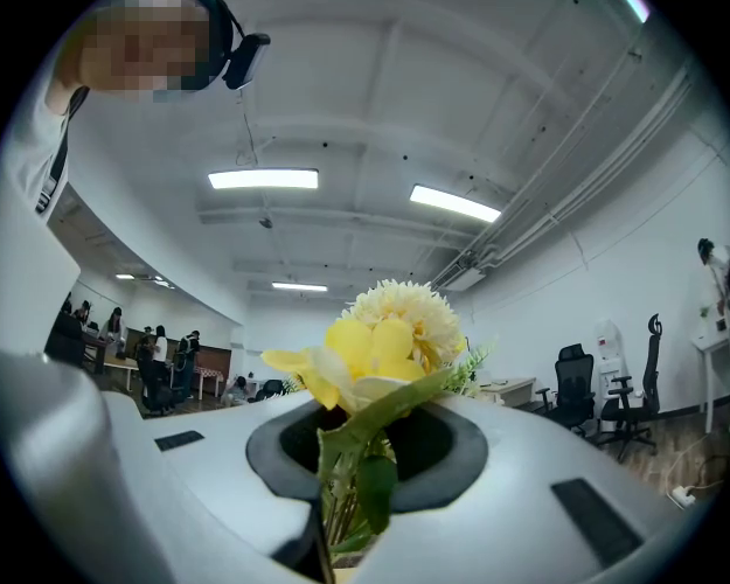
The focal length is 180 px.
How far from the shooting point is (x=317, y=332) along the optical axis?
5478 mm

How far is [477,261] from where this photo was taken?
3.42 metres

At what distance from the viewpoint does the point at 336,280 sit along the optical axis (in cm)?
524.8

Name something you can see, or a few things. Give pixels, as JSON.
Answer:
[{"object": "yellow flowers", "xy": [382, 338]}]

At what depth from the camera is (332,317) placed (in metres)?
5.73

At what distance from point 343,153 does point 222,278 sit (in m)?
3.96

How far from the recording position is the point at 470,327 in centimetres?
428.5

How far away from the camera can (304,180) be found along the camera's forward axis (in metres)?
1.68

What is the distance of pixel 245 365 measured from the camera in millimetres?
4731

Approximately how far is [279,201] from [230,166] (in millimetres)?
1049

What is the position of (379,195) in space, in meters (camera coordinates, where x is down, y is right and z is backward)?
(-1.689, 0.240, -2.883)

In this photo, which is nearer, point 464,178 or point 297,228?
point 464,178

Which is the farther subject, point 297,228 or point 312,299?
point 312,299

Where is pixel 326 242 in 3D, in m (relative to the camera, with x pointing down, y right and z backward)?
(-1.099, -0.854, -3.811)

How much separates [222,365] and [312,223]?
211.65 inches

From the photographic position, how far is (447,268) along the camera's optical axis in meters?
3.60

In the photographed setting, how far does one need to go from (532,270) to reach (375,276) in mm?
3753

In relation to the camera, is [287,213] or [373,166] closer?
[373,166]
